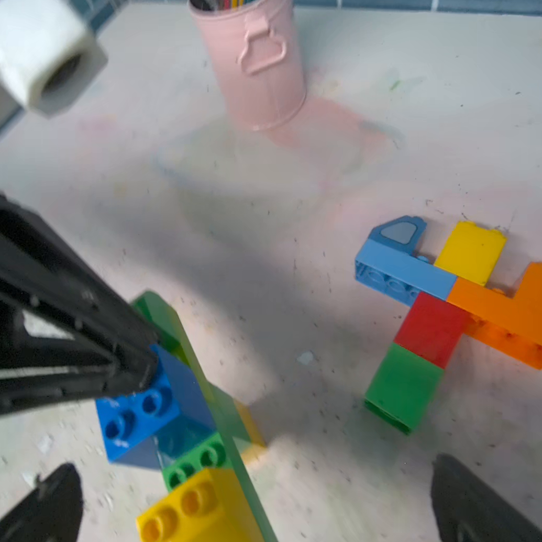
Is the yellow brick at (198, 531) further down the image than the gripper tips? yes
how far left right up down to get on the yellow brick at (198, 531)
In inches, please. 0.7 left, then 1.4 down
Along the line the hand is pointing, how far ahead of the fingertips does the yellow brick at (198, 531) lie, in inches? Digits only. 0.2
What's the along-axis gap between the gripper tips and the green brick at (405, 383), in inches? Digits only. 4.0
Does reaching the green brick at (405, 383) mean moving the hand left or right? right
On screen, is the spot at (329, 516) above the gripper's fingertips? no
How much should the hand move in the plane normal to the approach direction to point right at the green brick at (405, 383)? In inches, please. 3.7 right, then 2.5 down
